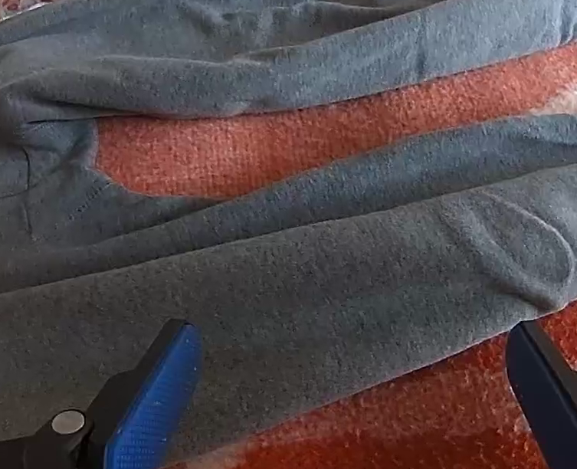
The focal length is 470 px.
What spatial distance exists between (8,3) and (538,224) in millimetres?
435

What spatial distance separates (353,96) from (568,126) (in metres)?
0.12

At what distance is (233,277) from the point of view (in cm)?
18.1

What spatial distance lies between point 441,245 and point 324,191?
67mm

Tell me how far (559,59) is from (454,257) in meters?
0.21

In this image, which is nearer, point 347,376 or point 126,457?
point 126,457

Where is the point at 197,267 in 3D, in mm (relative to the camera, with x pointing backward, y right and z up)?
(-185, -36, -13)

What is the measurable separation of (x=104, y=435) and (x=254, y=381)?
103 millimetres

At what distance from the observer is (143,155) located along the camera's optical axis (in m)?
0.26

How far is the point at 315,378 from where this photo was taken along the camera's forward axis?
0.574 ft

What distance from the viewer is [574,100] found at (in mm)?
259

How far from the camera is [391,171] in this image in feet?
0.72

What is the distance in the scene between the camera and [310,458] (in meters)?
0.18

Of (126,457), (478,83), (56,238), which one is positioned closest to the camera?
(126,457)

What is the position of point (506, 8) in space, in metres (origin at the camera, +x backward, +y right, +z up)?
(-0.261, 0.140, 0.148)

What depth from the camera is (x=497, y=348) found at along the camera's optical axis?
18.5 centimetres

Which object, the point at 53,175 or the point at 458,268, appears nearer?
the point at 458,268

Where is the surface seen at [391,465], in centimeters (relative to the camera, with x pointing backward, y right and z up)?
(-17.7, 4.0, -9.7)

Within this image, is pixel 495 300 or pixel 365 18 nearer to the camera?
pixel 495 300

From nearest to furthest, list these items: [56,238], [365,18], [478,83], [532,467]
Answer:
[532,467] < [56,238] < [478,83] < [365,18]

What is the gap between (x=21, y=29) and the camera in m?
0.30

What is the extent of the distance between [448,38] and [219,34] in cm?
15.7

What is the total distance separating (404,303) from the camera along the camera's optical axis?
17.5 centimetres
